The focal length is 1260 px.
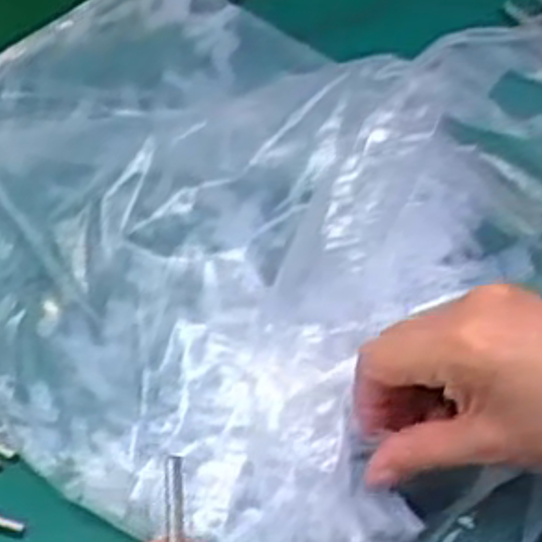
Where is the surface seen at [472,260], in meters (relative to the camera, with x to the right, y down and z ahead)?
(0.101, -0.004, 0.657)

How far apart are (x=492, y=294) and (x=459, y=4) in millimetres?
344

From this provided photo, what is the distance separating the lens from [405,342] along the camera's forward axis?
50.6 centimetres

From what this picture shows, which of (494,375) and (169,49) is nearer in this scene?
(494,375)

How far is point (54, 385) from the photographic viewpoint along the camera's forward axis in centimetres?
58.6

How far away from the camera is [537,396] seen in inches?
19.39

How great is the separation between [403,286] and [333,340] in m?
0.068

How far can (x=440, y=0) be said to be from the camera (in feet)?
2.635

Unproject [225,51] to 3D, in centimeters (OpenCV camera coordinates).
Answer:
(-2.7, -12.6, 74.2)

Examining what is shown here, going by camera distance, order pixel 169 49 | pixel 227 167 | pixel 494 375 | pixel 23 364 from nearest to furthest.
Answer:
pixel 494 375, pixel 23 364, pixel 227 167, pixel 169 49

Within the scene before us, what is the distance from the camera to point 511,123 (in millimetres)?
604

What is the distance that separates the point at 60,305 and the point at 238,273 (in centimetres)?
9.9

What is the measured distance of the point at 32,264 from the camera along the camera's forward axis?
2.058 ft

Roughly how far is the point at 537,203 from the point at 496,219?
22mm

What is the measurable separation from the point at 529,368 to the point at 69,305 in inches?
9.37

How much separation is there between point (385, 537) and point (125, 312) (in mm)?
173

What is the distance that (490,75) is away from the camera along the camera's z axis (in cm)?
57.4

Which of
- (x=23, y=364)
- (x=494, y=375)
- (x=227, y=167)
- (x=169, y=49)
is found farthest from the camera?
(x=169, y=49)

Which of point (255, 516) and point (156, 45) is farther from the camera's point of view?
point (156, 45)

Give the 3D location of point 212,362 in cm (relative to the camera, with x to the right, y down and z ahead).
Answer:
(-2.6, 4.0, 55.4)

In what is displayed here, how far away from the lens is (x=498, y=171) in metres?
0.647

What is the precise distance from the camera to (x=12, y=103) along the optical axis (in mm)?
693
